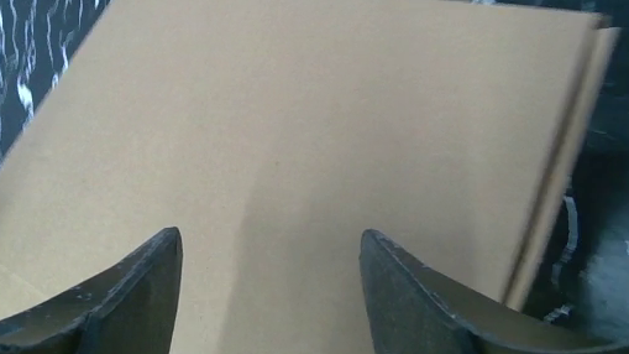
Quick sanity check: is the cardboard at column 274, row 120 closer than 110 millimetres to the end effector tips?

yes

